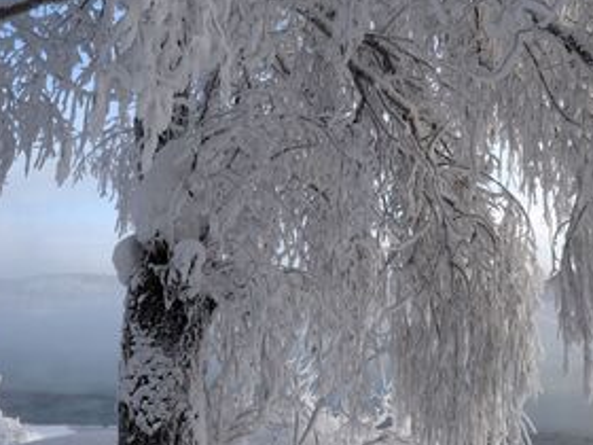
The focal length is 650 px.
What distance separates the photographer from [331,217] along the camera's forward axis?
444cm

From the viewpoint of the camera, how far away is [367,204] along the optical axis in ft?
14.5

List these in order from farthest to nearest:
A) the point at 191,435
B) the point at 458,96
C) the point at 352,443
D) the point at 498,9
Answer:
the point at 352,443 > the point at 191,435 > the point at 458,96 > the point at 498,9

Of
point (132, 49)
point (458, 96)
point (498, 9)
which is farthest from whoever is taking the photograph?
point (458, 96)

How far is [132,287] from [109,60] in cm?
280

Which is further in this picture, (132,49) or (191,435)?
(191,435)

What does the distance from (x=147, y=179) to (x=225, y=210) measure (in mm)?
545

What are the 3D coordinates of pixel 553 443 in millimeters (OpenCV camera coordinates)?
(7910, 6786, 20036)

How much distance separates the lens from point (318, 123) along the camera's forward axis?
421 centimetres

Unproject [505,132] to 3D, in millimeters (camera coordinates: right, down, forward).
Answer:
(1523, -658, 4710)

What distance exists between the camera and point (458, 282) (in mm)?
5157

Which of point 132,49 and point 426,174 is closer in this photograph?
point 132,49

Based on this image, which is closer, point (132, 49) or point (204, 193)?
point (132, 49)

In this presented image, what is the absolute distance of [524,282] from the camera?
579 cm

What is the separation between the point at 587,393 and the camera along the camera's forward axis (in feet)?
14.2

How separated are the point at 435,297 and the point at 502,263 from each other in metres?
0.72

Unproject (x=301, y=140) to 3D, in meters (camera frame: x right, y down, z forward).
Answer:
(0.04, -0.55, 4.38)

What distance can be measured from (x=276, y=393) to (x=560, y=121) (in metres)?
2.77

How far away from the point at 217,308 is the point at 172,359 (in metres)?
0.48

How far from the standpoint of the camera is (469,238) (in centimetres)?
523

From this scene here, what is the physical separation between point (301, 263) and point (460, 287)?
137 centimetres

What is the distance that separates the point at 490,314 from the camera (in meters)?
5.33

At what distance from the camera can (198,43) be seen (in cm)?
200
